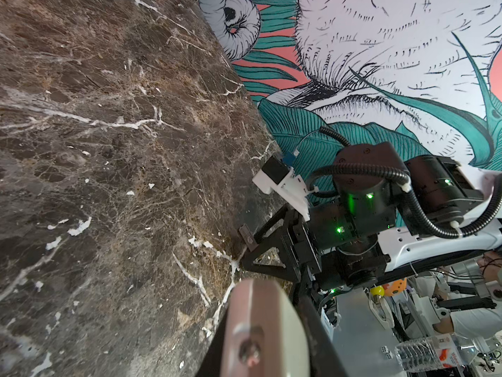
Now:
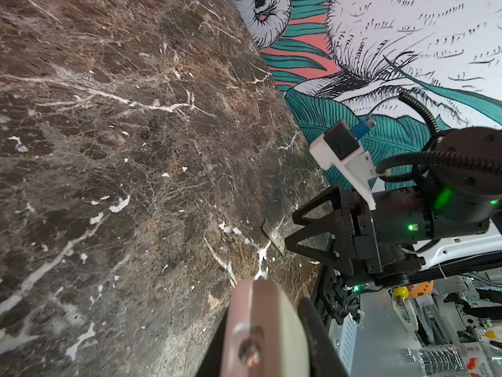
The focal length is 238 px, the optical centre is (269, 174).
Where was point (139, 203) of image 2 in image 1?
[101, 224]
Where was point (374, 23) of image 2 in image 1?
[339, 36]
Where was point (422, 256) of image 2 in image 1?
[386, 254]
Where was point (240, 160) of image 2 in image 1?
[210, 173]
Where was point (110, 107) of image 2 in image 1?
[69, 127]
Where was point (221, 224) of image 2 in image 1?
[191, 239]
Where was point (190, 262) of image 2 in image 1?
[157, 280]
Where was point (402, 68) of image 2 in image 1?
[366, 78]
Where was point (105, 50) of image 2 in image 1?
[63, 69]
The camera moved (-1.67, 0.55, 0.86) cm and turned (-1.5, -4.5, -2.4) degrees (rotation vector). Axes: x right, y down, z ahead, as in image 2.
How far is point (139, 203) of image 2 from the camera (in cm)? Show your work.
Same point in image 1: (101, 224)
Lens distortion: small
Corrected for the turn = (101, 224) rotated by (1.5, 4.5, 2.4) degrees = (127, 209)
Parallax in x = 127 − 139 = -12 px
Pixels from centre = 127 − 269 = -142 px
Depth = (focal length × move right − pixels from centre × move ahead) ÷ parallax = (238 × (-1.67) − (-142) × 0.86) ÷ (-12) = (-397.46 − (-122.12)) ÷ (-12) = -275.34 ÷ (-12) = 22.9 cm
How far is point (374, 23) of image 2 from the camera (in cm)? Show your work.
Same point in image 1: (339, 36)
Lens distortion: small, but non-square pixels can throw off triangulation
Depth by eye ≈ 61.2 cm
